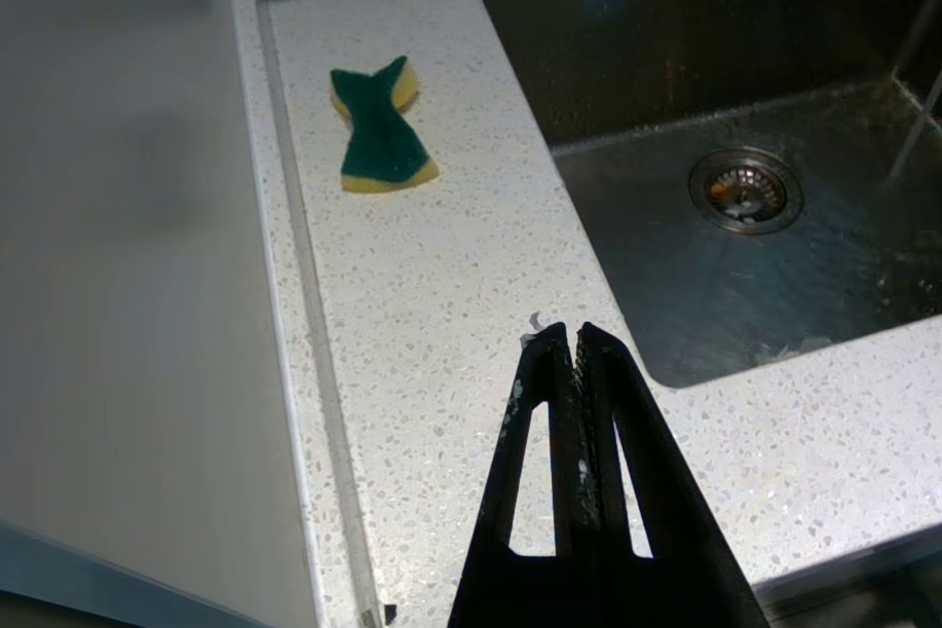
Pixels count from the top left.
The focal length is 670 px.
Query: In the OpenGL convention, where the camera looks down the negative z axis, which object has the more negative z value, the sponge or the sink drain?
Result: the sink drain
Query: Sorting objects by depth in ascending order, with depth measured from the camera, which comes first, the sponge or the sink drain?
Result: the sponge
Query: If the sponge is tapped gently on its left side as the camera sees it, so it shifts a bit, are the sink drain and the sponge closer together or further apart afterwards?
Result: closer together
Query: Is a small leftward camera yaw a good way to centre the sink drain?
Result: no
